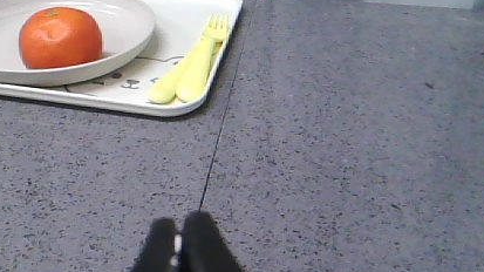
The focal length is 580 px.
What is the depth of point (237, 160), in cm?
41.4
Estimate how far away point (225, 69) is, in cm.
53.3
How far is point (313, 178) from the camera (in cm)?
39.7
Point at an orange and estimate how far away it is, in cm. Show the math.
Position in the image: (60, 38)
Opposite edges: (18, 39), (100, 34)
Size in pixels = sqrt((100 - 18)^2 + (39 - 34)^2) = 82 px
Physical size: about 6.8 cm
Depth = focal length * physical size / size in pixels = 580 * 6.8 / 82 = 48.1 cm
